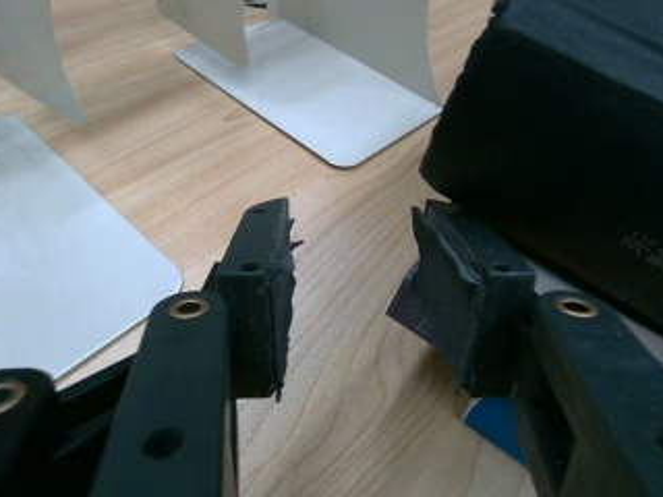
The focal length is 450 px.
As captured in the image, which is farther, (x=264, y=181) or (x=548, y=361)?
(x=264, y=181)

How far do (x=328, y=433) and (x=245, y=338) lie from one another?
67 millimetres

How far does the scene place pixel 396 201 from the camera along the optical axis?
0.20m

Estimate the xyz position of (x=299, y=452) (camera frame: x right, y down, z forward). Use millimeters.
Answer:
(-9, 59, 129)

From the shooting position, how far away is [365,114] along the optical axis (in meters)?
0.24

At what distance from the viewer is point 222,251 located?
17.2 centimetres

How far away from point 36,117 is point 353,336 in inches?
7.10

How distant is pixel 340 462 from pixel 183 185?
0.13m

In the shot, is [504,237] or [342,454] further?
[342,454]

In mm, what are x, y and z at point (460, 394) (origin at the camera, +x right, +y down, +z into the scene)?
(42, 48, 146)

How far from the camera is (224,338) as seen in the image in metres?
0.07

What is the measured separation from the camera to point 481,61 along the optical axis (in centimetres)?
8.1

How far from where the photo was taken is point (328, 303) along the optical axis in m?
0.16

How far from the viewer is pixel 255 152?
0.693ft

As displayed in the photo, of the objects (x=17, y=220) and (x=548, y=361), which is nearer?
(x=548, y=361)

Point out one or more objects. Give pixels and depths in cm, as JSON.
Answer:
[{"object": "far-side rack", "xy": [303, 71], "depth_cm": 25.8}]

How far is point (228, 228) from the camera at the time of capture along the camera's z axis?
0.587ft

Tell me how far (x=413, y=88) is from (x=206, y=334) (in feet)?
0.74
